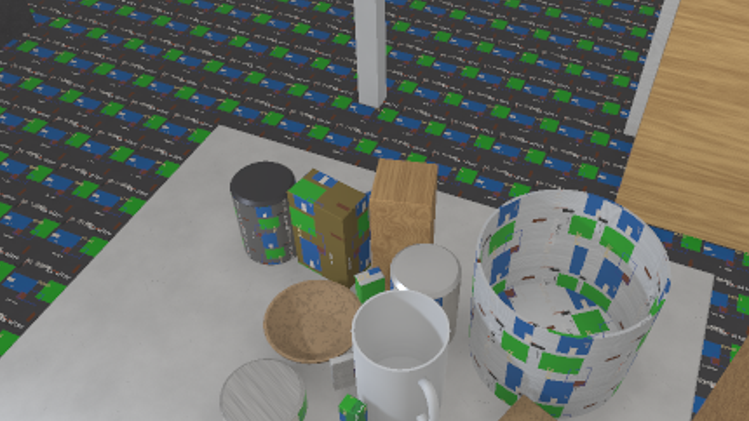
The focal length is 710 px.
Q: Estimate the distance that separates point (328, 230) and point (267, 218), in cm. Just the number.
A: 8
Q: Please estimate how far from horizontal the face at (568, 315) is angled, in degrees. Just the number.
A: 0
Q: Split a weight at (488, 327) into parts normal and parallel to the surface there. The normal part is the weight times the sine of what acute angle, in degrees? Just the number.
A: 2
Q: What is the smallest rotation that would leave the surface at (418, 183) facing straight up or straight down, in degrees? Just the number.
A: 0
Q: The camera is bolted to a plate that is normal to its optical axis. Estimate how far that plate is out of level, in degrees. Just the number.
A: 44
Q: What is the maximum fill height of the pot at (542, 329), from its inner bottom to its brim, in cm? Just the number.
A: 15
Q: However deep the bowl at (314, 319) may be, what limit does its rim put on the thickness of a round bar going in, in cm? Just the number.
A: 10
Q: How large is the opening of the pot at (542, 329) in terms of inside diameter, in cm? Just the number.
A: 18
